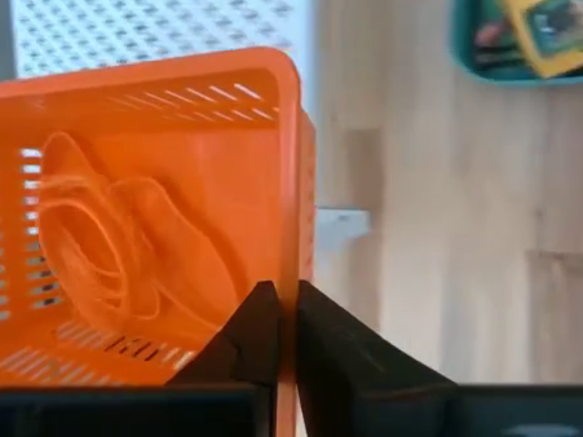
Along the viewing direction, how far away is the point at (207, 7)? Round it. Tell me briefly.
The camera is 8 inches from the point at (207, 7).
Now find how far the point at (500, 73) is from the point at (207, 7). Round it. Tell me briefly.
7 inches
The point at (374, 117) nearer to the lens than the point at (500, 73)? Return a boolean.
False
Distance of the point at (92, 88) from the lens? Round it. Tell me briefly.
Its depth is about 4 inches.
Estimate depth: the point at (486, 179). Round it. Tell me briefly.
The point at (486, 179) sits about 11 inches away.
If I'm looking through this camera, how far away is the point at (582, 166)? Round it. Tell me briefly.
Maybe 11 inches.
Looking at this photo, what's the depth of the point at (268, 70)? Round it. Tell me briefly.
Looks like 3 inches.
